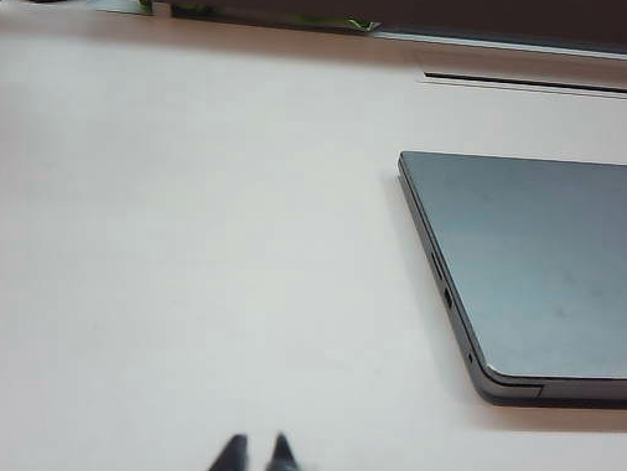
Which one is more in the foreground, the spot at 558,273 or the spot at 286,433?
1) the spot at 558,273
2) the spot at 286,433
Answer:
2
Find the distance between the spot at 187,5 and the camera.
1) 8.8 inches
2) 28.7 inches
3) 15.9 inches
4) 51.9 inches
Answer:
2
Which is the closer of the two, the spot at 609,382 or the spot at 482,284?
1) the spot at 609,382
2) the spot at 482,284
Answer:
1
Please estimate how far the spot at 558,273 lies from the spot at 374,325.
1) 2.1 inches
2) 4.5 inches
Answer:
2
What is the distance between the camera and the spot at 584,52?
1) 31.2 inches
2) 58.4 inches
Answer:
1
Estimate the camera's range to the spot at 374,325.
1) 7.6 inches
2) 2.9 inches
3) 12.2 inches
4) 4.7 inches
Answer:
3
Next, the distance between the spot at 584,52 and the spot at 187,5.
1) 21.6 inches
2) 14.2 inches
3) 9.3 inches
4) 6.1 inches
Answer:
1
